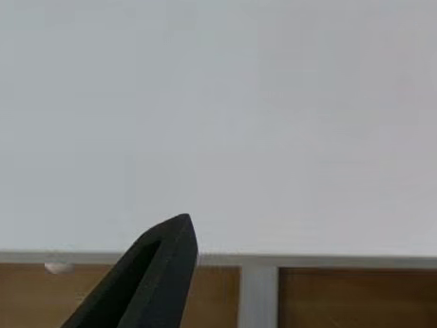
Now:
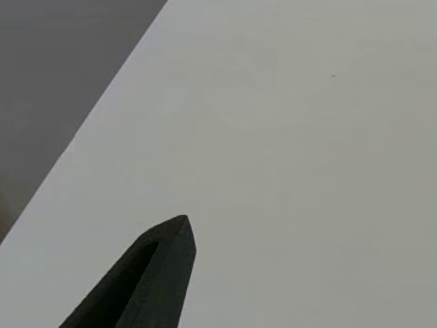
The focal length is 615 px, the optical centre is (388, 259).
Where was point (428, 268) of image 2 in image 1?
[355, 46]
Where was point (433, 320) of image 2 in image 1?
[360, 98]
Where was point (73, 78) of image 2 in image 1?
out of view
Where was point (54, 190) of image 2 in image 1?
out of view
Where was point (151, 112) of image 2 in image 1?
out of view
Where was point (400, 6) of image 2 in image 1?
out of view
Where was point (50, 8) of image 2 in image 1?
out of view
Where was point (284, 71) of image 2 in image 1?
out of view
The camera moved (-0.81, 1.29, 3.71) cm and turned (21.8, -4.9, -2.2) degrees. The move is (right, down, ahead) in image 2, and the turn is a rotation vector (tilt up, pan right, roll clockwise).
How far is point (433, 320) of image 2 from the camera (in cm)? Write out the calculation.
Same point in image 1: (360, 98)
Lens distortion: small
Corrected for the turn = (360, 98) rotated by (-21.8, 4.9, 2.2) degrees = (415, 336)
Shift in x = 415 − 433 = -18 px
Pixels from centre = 415 − 388 = 27 px
Depth = (focal length × move right − pixels from centre × move ahead) / shift = (615 × (-0.81) − 27 × 3.71) / (-18) = (-498.15 − 100.17) / (-18) = -598.32 / (-18) = 33.2 cm
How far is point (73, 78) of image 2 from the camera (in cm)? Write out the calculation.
Same point in image 1: out of view, so can't triangulate
Depth ≈ 80.4 cm
